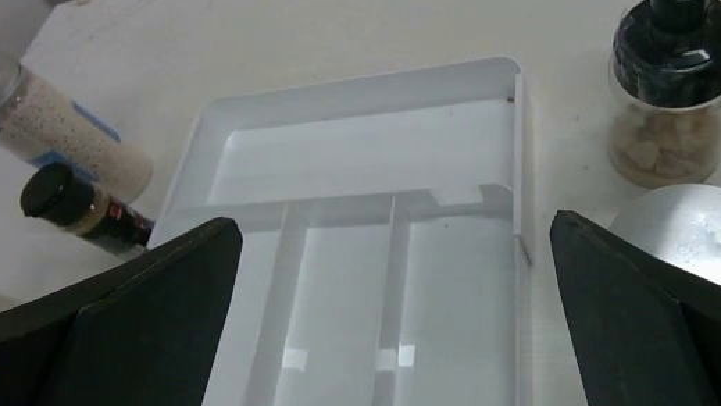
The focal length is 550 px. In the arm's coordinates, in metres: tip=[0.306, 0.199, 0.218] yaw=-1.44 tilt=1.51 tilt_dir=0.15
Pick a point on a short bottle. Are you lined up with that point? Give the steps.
Short bottle: at (677, 64)
Going straight down, the gripper lands at: (519, 382)
Error right in the image ≈ 0.105 m
Error up in the image ≈ 0.110 m
Image right, in the arm's axes = (cos(yaw), sin(yaw)) = (cos(-1.44), sin(-1.44)) = (0.130, -0.991)
Image up, in the arm's axes = (-sin(yaw), cos(yaw)) = (0.991, 0.130)
Move = error right × image right + error up × image up = 0.105 × (0.130, -0.991) + 0.110 × (0.991, 0.130) = (0.123, -0.090) m
Goal = tip + move = (0.306, 0.199) + (0.123, -0.090) = (0.429, 0.109) m
Distance to move = √(0.123² + (-0.090)²) = 0.152 m
Lined up (within 0.02 m)? 0.152 ≥ 0.02, so no
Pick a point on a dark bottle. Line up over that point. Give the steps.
Dark bottle: at (56, 196)
Going straight down, the gripper lands at: (519, 382)
Error right in the image ≈ -0.278 m
Error up in the image ≈ 0.121 m
Image right, in the arm's axes = (cos(yaw), sin(yaw)) = (cos(-1.44), sin(-1.44)) = (0.130, -0.991)
Image up, in the arm's axes = (-sin(yaw), cos(yaw)) = (0.991, 0.130)
Move = error right × image right + error up × image up = -0.278 × (0.130, -0.991) + 0.121 × (0.991, 0.130) = (0.084, 0.291) m
Goal = tip + move = (0.306, 0.199) + (0.084, 0.291) = (0.390, 0.490) m
Distance to move = √(0.084² + 0.291²) = 0.303 m
Lined up to begin with (within 0.02 m)? 0.303 ≥ 0.02, so no
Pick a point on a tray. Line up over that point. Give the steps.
Tray: at (371, 366)
Going straight down, the gripper lands at: (519, 382)
Error right in the image ≈ -0.092 m
Error up in the image ≈ 0.022 m
Image right, in the arm's axes = (cos(yaw), sin(yaw)) = (cos(-1.44), sin(-1.44)) = (0.130, -0.991)
Image up, in the arm's axes = (-sin(yaw), cos(yaw)) = (0.991, 0.130)
Move = error right × image right + error up × image up = -0.092 × (0.130, -0.991) + 0.022 × (0.991, 0.130) = (0.010, 0.094) m
Goal = tip + move = (0.306, 0.199) + (0.010, 0.094) = (0.316, 0.293) m
Distance to move = √(0.010² + 0.094²) = 0.095 m
Lined up to begin with (within 0.02 m)? 0.095 ≥ 0.02, so no
